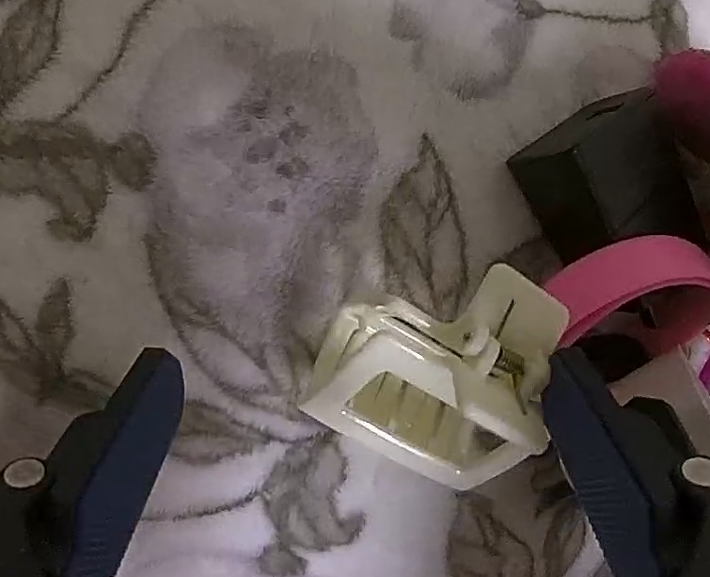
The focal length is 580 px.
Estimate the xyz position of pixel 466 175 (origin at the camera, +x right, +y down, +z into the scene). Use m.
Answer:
(0.031, -0.031, 0.154)

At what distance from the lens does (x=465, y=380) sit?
11.4cm

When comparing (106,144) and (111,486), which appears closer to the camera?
(111,486)

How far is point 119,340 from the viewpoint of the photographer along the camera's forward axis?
132mm

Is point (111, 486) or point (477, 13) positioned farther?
point (477, 13)

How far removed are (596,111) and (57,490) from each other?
0.510 feet

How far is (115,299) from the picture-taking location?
131mm

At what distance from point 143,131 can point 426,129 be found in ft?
0.244

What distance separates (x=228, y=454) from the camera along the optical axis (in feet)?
0.459

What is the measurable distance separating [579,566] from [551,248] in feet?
0.364

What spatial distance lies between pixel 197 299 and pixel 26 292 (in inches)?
1.70

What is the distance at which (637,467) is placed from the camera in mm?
77

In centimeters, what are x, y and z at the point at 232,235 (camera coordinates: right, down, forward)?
(-3.0, -1.2, 13.8)

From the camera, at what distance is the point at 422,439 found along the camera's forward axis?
135mm

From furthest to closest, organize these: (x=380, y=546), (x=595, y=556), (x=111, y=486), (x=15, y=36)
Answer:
1. (x=595, y=556)
2. (x=380, y=546)
3. (x=15, y=36)
4. (x=111, y=486)

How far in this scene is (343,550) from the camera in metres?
0.149

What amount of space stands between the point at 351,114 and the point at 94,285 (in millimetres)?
78

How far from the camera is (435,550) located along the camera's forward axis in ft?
0.516

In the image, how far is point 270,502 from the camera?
0.143 meters

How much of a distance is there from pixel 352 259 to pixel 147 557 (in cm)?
9.7

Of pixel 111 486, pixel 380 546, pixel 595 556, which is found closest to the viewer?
pixel 111 486

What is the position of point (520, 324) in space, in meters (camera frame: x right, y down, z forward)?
(0.035, 0.008, 0.119)

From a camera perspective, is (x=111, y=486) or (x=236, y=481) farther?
(x=236, y=481)
